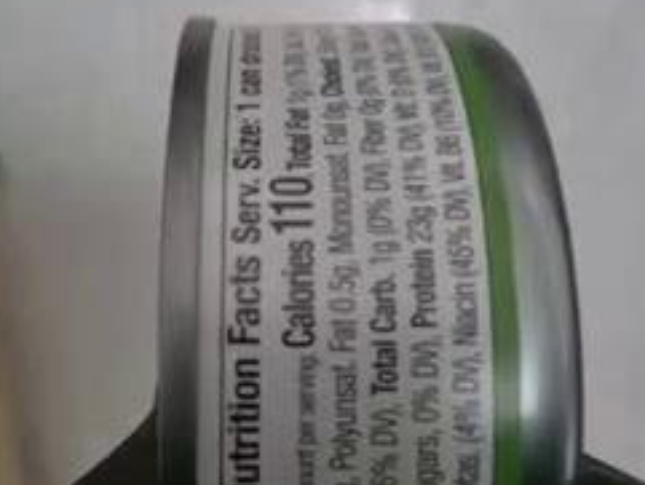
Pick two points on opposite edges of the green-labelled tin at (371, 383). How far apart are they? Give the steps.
Physical size ≈ 3.5 cm
Opposite edges: (159, 383), (579, 383)
Size in pixels = 579 - 159 = 420 px
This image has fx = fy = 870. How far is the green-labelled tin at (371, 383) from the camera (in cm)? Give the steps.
Distance from the camera = focal length × physical size / size in pixels = 870 × 3.5 / 420 = 7.2 cm
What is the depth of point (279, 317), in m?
0.07
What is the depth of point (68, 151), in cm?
33.2
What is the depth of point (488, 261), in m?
0.07
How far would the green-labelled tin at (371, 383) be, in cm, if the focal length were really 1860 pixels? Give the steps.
Distance from the camera = focal length × physical size / size in pixels = 1860 × 3.5 / 420 = 15.5 cm
